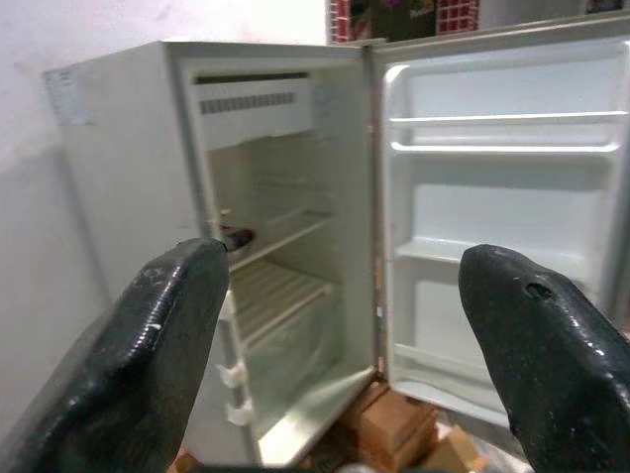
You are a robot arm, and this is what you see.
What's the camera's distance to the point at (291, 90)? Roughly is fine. 27 in
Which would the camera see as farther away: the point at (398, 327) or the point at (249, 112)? the point at (398, 327)
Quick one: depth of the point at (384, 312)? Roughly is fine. 34 in
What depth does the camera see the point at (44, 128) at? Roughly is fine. 28 in
